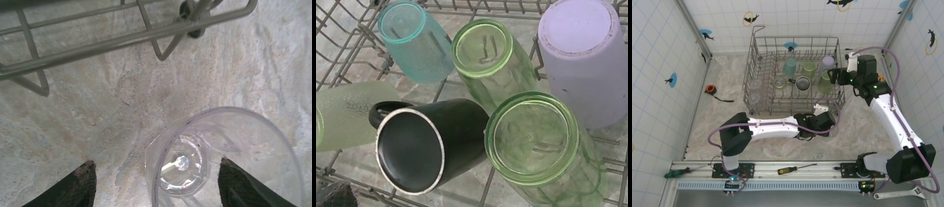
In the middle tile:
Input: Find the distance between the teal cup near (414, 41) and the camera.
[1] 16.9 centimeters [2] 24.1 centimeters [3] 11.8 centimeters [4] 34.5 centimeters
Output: [4]
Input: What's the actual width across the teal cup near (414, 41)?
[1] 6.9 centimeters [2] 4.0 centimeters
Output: [1]
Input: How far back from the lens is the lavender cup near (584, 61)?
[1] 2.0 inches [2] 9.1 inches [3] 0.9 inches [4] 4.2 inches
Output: [2]
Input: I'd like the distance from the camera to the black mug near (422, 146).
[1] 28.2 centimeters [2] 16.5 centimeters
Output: [1]
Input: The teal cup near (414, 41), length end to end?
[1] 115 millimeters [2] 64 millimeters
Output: [1]
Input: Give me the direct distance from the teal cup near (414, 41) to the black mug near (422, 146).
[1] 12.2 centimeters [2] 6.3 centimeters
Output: [1]
